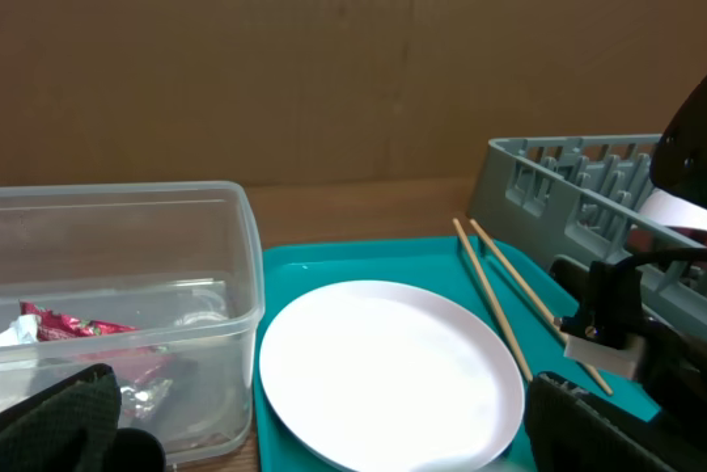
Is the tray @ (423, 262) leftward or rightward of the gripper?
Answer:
I'd say right.
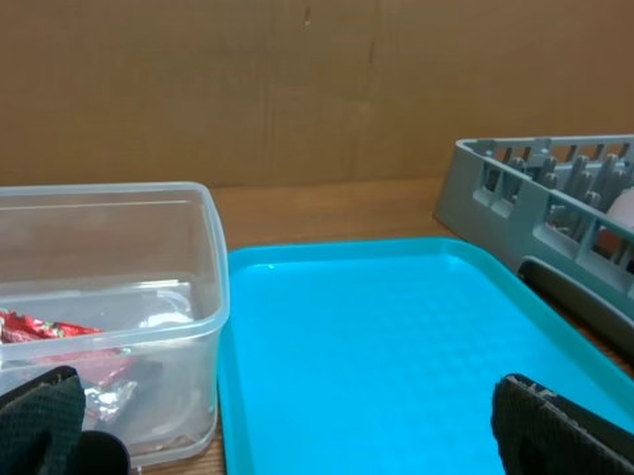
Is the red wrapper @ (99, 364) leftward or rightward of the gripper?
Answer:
I'd say left.
